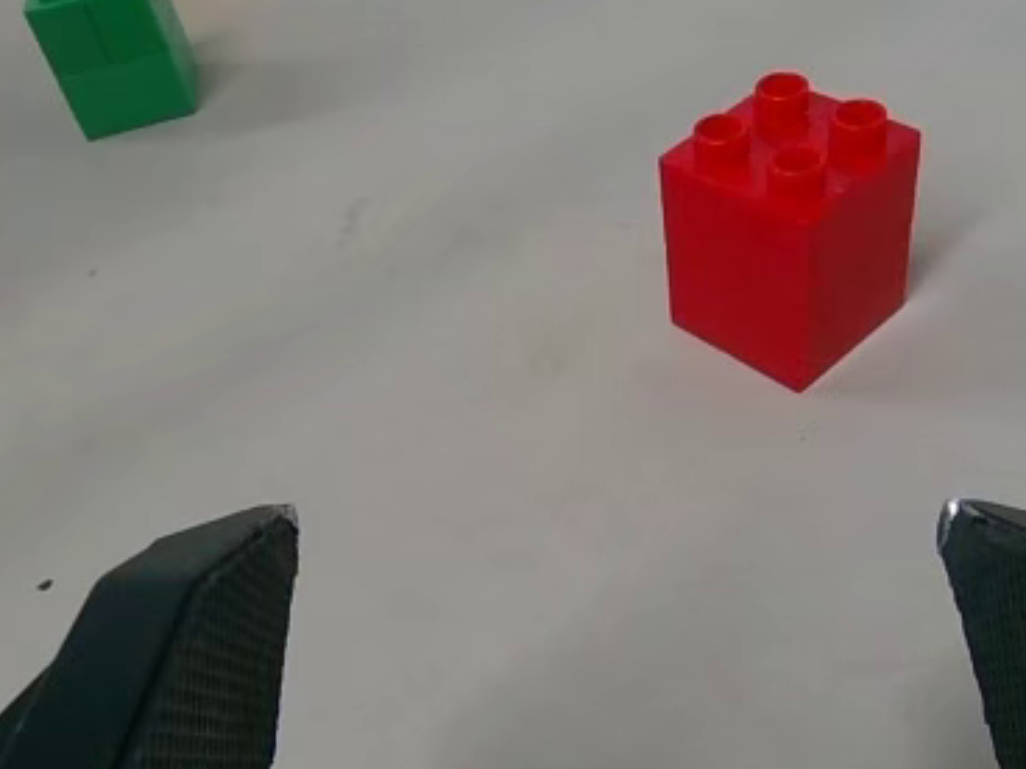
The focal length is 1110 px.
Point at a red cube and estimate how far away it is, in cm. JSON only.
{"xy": [787, 190], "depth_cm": 16.8}
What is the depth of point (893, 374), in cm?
18.7
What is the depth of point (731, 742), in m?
0.14
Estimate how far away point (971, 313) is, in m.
0.19
